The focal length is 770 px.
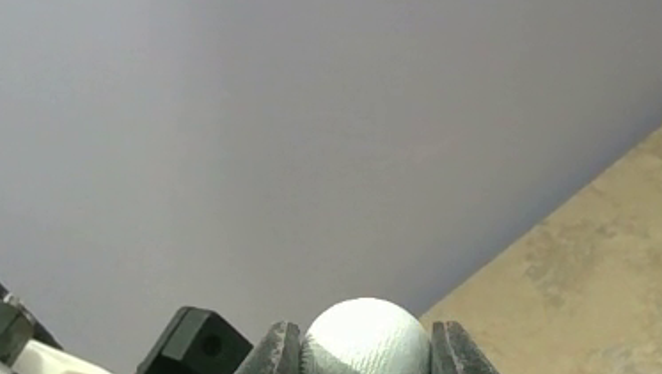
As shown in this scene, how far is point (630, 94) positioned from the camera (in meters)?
0.84

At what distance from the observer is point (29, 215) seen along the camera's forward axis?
2.222 ft

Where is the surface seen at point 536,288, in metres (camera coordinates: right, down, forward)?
(0.197, 0.097, 0.720)

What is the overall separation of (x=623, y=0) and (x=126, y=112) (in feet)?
1.69

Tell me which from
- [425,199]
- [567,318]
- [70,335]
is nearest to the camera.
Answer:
[567,318]

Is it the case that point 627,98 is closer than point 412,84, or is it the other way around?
point 412,84

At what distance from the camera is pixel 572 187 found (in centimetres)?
84.8

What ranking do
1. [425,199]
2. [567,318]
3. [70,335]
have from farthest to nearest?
[425,199] → [70,335] → [567,318]

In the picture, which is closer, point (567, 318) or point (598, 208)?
point (567, 318)

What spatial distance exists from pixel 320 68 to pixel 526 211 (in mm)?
284

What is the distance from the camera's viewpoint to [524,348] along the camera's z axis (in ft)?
2.18

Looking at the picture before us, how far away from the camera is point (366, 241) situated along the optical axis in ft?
2.58

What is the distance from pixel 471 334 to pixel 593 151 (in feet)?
0.88

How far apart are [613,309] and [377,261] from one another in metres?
0.25

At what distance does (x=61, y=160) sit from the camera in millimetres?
674

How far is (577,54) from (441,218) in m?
0.22

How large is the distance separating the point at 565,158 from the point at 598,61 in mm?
108

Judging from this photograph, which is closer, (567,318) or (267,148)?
(567,318)

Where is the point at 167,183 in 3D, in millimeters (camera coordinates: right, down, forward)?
(-146, -2, 708)

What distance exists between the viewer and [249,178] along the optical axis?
2.398ft

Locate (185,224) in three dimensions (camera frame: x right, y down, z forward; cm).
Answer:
(-13.4, 3.6, 72.4)

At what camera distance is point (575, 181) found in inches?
33.33

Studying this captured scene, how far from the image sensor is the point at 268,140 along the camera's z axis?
0.73 metres
